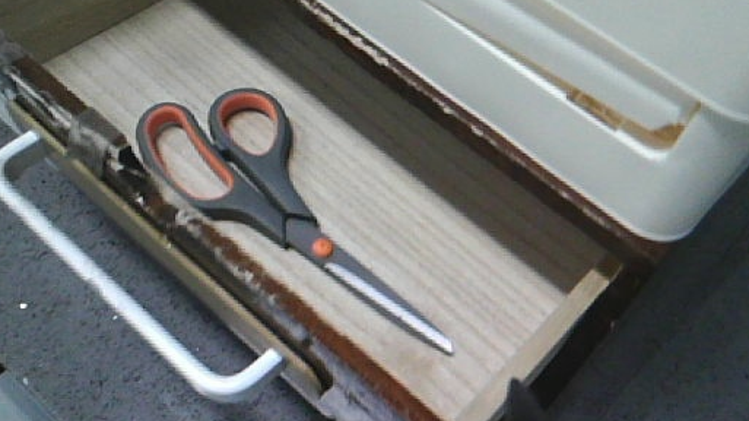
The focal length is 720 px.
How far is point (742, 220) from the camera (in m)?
0.561
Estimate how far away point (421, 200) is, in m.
0.375
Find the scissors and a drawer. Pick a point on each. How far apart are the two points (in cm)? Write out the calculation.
Scissors: at (260, 198), depth ≈ 35.1 cm
Drawer: at (126, 24), depth ≈ 40.9 cm
Gap in the image plane ≈ 13.6 cm
Depth gap = 40.9 − 35.1 = 5.8 cm
Distance = √(gap in the image plane² + depth gap²) = √(13.6² + 5.8²) = 14.8 cm
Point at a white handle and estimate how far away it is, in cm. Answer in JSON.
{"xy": [27, 151], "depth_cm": 32.0}
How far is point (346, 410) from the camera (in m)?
0.284
